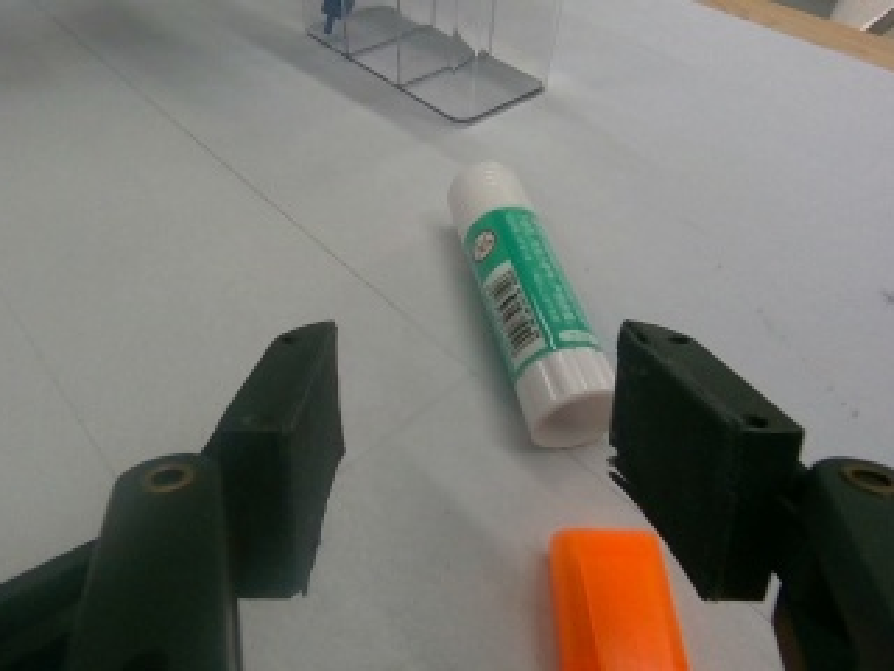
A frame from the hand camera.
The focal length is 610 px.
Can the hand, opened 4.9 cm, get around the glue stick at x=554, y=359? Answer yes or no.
Yes

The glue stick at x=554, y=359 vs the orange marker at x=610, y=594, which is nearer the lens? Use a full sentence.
Between the glue stick at x=554, y=359 and the orange marker at x=610, y=594, the one closer to the camera is the orange marker.

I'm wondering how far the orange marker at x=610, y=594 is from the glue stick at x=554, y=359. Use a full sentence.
In the real scene, the glue stick at x=554, y=359 and the orange marker at x=610, y=594 are separated by 5.5 cm, point to point.

